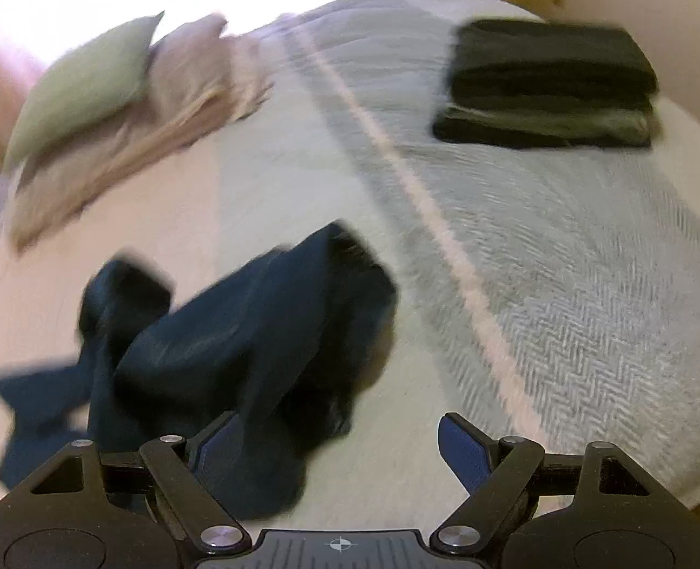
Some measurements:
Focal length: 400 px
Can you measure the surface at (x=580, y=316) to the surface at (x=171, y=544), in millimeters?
375 mm.
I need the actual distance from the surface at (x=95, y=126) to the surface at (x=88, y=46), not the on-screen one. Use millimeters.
222 mm.
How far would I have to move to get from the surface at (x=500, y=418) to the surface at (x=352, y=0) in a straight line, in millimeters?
1305 mm.
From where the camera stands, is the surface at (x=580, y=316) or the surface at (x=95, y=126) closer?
The surface at (x=580, y=316).
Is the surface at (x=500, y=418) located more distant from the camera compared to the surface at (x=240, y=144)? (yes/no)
No.
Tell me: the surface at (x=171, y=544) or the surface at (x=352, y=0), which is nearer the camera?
The surface at (x=171, y=544).
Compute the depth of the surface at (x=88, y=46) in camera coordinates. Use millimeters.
671 mm.
